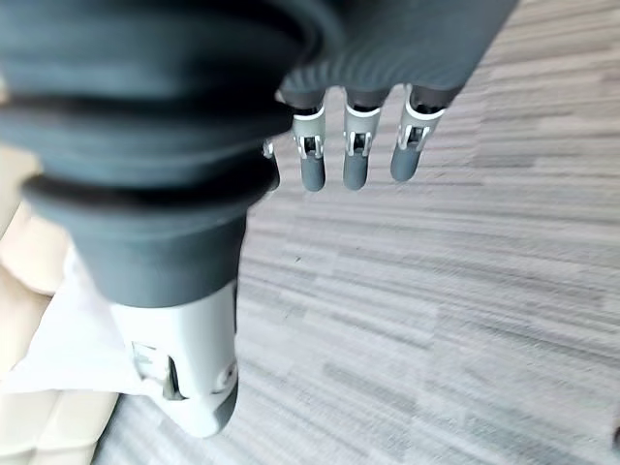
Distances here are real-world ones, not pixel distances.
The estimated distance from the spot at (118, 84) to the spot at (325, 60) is 4 centimeters.
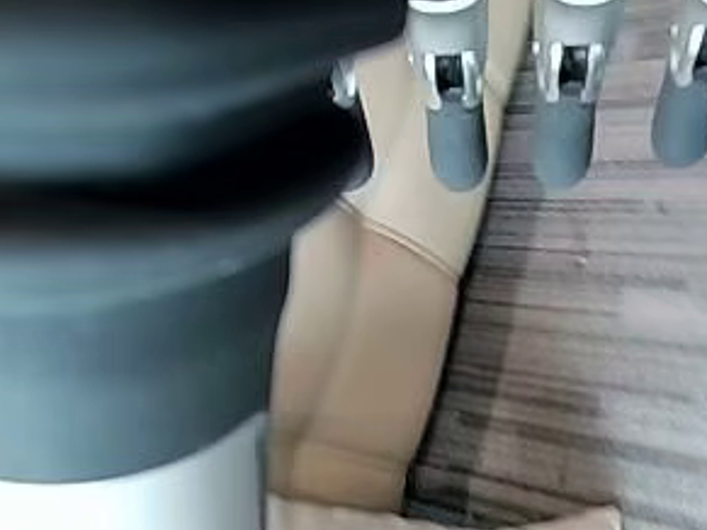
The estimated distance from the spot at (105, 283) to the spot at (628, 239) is 70 centimeters.
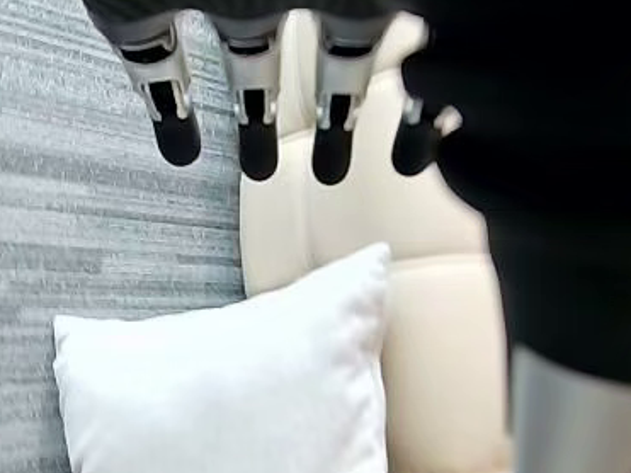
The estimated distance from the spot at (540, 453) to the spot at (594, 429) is 1 centimeter.
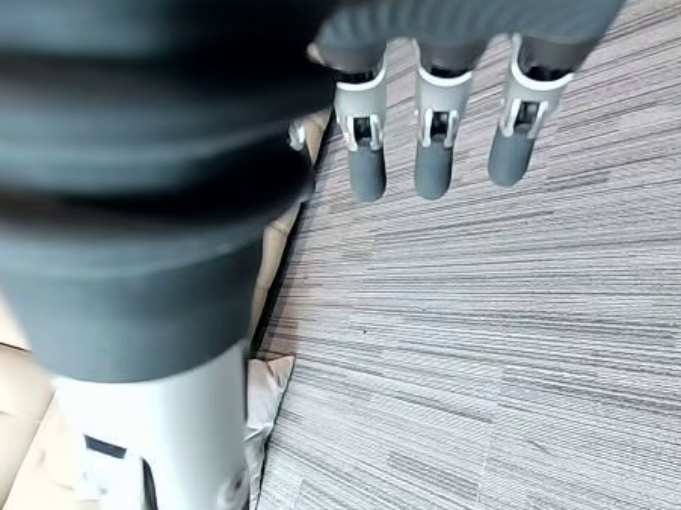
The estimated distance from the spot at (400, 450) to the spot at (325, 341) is 34 centimeters.
